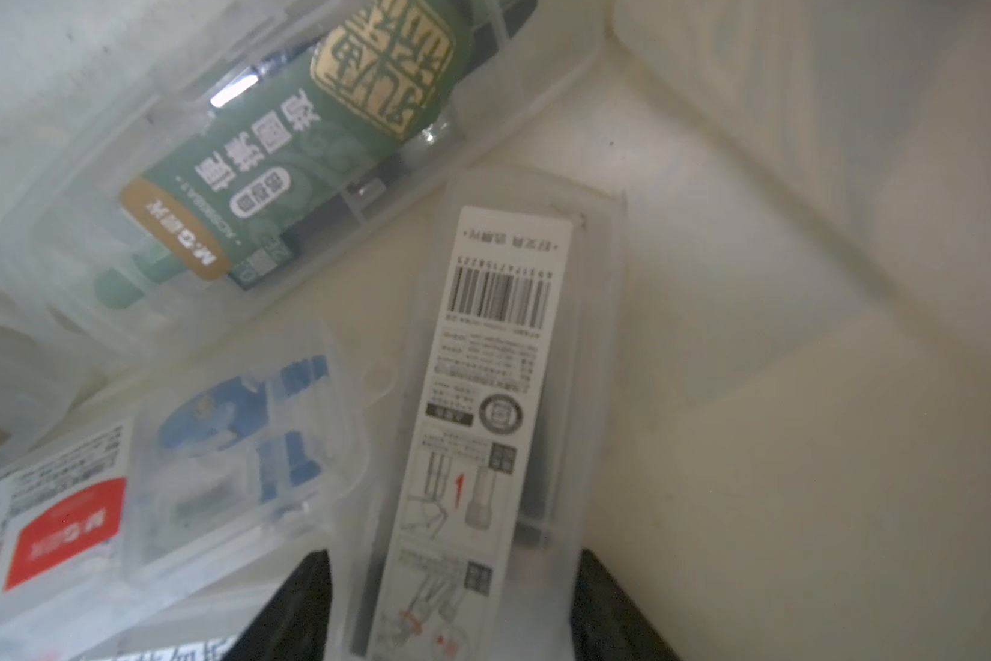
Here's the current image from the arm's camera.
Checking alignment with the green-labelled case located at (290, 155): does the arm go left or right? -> From what I can see, left.
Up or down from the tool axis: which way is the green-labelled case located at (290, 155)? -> The gripper should go up.
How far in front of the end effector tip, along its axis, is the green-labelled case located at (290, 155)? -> Still 4.5 cm.
